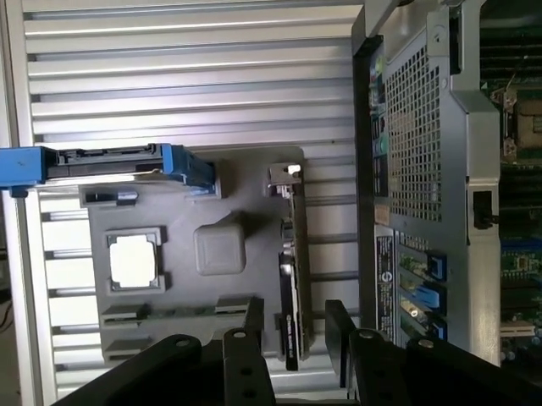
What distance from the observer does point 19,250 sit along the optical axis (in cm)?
34.0

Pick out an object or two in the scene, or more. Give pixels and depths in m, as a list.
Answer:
- PC case (423, 169): 0.217 m
- gpu (291, 279): 0.262 m
- grey moulded plastic tray (182, 288): 0.333 m
- rounded grey block (221, 249): 0.194 m
- pale metal lid (135, 260): 0.316 m
- ribbed aluminium table (186, 84): 0.335 m

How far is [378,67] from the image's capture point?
0.293 metres

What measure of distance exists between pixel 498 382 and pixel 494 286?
110 mm

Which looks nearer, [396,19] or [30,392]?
[396,19]

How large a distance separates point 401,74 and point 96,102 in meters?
0.288

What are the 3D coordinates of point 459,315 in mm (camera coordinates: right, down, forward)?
(103, 60, 181)

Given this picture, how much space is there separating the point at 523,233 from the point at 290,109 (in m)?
0.258

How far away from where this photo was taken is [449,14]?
0.179 m

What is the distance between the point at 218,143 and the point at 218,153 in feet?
0.040

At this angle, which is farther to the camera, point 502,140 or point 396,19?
point 502,140

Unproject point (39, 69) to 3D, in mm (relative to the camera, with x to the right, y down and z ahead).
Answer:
(-235, -140, 335)

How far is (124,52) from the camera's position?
33.3 cm

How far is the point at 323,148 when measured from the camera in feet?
1.109

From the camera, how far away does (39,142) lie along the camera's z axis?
339 mm

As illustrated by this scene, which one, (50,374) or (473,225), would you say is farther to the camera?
(50,374)

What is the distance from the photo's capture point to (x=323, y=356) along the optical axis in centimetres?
34.7

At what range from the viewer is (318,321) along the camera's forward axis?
1.135 ft
